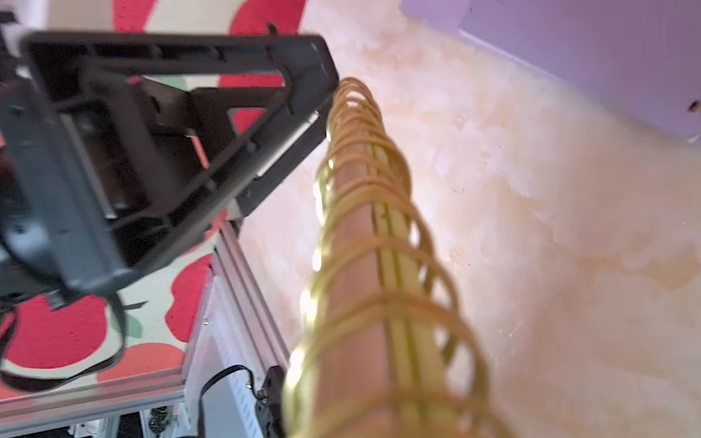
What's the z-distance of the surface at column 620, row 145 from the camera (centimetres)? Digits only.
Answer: 19.6
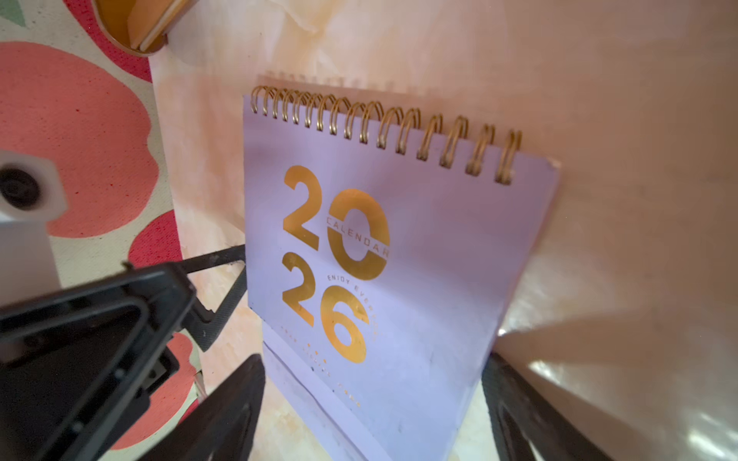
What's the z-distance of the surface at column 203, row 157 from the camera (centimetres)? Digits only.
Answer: 22.9
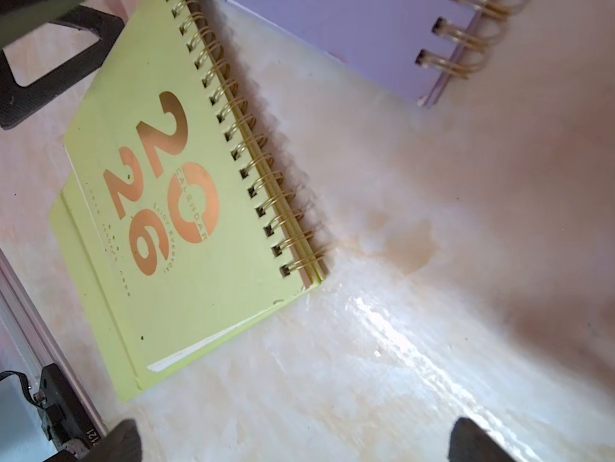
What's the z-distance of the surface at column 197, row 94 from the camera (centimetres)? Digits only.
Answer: 16.0
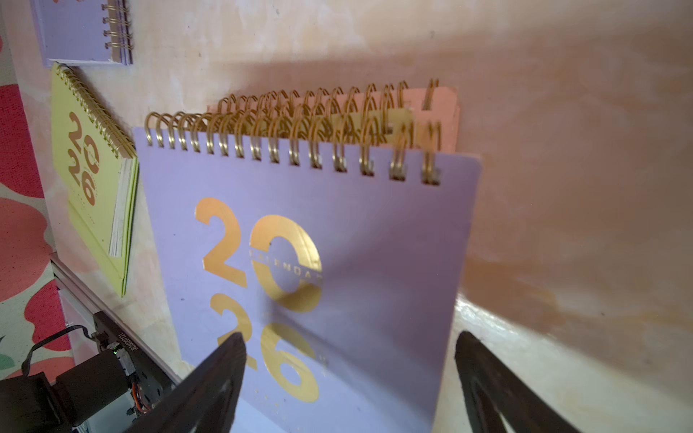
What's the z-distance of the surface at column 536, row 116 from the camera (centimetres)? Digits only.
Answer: 9.0
